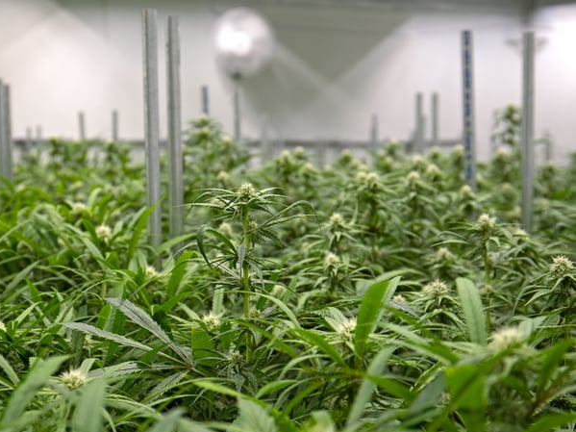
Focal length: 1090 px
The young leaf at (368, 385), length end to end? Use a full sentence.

The longest visible dimension of the young leaf at (368, 385) is 0.11 meters.

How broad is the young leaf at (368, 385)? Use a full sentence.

The width across the young leaf at (368, 385) works out to 0.02 meters.

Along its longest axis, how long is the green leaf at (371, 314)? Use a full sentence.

The length of the green leaf at (371, 314) is about 0.14 meters.

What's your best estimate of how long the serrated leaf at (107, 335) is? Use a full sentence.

At its longest, the serrated leaf at (107, 335) measures roughly 0.15 meters.

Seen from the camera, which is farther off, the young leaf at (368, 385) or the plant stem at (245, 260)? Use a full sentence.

Comparing the plant stem at (245, 260) and the young leaf at (368, 385), the more distant object is the plant stem.

